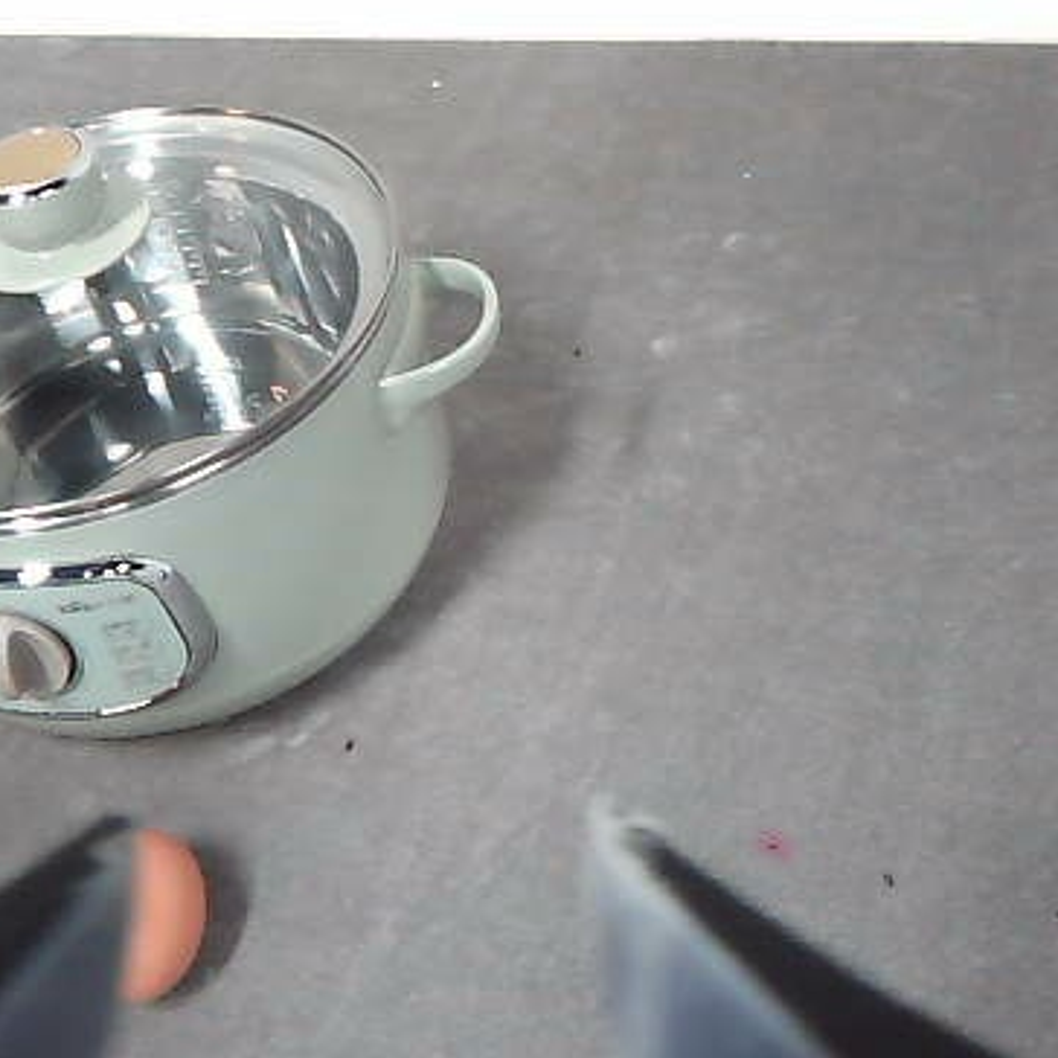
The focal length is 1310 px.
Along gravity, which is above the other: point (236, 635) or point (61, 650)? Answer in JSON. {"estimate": "point (61, 650)"}
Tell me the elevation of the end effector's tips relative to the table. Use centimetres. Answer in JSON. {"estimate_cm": 29.2}
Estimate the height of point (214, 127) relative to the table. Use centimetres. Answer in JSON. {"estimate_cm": 14.6}
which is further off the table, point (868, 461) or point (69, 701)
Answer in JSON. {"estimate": "point (69, 701)"}
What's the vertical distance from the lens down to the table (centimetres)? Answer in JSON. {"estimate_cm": 40.9}
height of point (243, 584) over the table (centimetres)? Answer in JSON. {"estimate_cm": 8.3}
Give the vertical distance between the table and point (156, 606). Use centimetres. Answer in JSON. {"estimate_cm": 9.4}
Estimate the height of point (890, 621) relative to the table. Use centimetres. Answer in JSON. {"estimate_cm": 0.0}
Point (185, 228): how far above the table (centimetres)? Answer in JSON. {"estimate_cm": 11.8}
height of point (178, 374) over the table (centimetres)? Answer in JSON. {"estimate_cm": 5.6}
